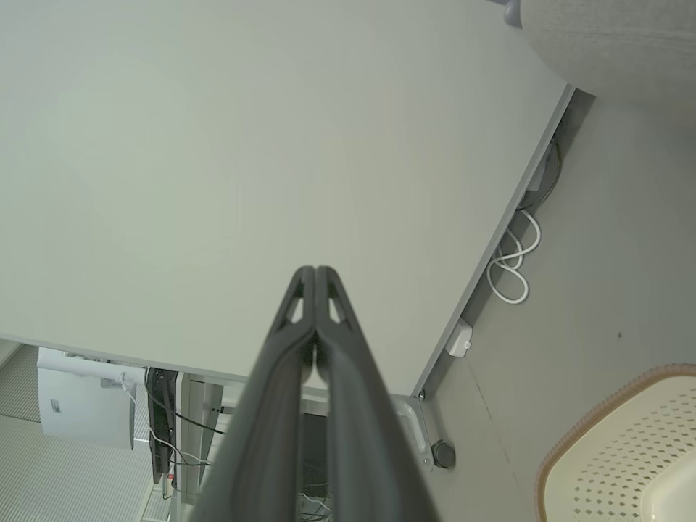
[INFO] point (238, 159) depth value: 0.677 m
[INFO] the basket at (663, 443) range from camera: 0.426 m
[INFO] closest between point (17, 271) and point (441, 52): point (441, 52)
